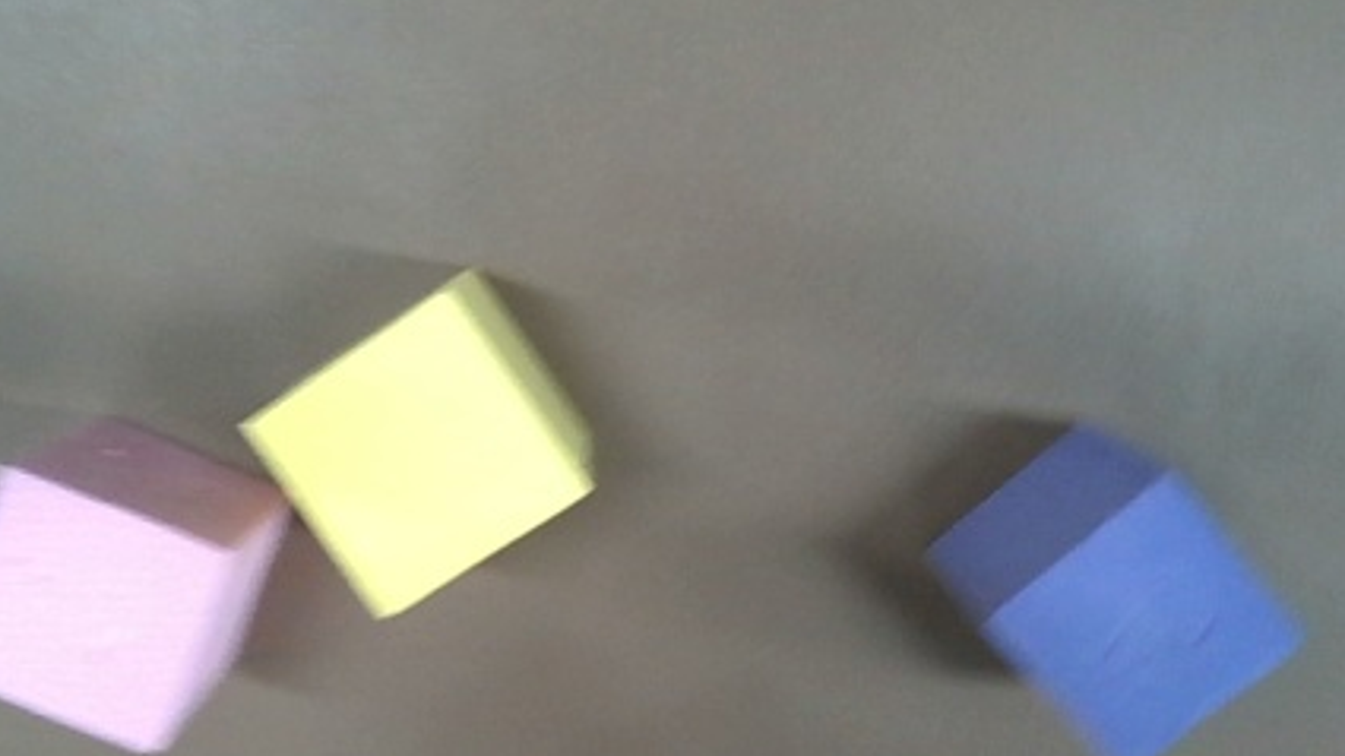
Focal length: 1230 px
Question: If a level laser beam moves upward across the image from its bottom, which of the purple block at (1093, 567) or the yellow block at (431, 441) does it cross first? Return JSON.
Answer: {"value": "the purple block"}

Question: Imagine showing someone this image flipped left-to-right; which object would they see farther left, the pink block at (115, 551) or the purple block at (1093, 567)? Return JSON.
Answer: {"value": "the purple block"}

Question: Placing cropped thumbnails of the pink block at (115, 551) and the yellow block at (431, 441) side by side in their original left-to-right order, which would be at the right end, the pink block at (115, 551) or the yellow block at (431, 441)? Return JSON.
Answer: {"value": "the yellow block"}

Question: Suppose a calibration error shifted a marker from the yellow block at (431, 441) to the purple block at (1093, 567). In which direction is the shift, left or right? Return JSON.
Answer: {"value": "right"}

